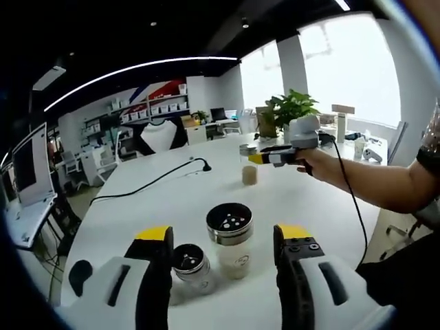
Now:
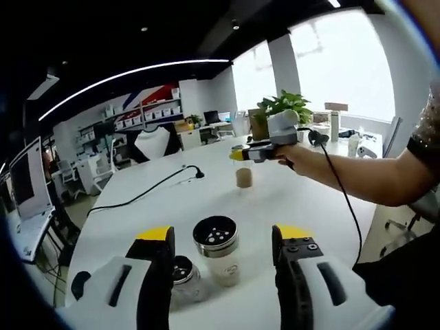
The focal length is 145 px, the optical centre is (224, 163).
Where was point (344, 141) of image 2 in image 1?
[350, 144]
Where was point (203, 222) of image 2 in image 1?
[217, 208]
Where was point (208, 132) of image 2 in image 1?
[214, 129]
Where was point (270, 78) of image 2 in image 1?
[278, 77]
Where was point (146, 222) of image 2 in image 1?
[150, 212]
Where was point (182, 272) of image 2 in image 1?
[192, 261]
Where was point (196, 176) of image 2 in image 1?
[203, 169]
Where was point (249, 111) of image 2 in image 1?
[256, 108]
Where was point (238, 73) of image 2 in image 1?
[246, 72]
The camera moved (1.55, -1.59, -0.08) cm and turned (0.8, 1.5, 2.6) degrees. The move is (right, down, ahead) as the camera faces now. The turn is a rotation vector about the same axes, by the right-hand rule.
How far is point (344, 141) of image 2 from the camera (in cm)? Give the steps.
Match in image 1: (350, 144)
Lens distortion: too large to triangulate
Estimated depth ≈ 80.8 cm
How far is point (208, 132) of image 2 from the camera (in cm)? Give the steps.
Match in image 1: (214, 129)
Lens distortion: small
With the camera's turn undone = (214, 129) rotated by (-0.8, -1.5, -2.6) degrees = (209, 132)
Disparity in x = 209 - 208 = 1 px, too small to triangulate
Estimated depth ≈ 390.7 cm
